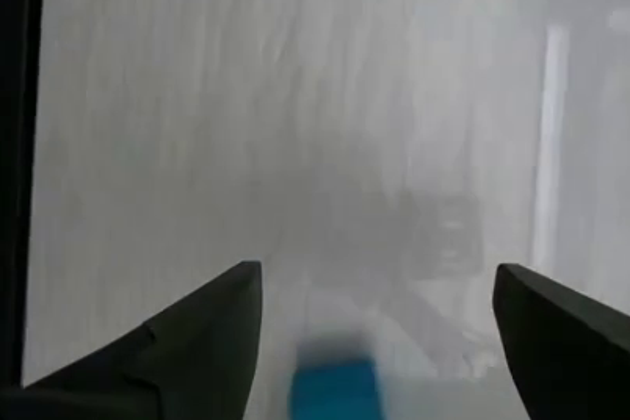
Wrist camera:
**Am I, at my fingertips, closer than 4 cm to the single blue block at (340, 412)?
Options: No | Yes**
No

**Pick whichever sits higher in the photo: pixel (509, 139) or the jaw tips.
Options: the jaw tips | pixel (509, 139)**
pixel (509, 139)

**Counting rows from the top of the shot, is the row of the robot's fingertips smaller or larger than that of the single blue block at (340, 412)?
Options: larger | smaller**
smaller

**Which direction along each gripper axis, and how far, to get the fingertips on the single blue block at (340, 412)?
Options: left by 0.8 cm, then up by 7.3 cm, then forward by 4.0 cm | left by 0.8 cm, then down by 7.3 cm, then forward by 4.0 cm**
left by 0.8 cm, then down by 7.3 cm, then forward by 4.0 cm

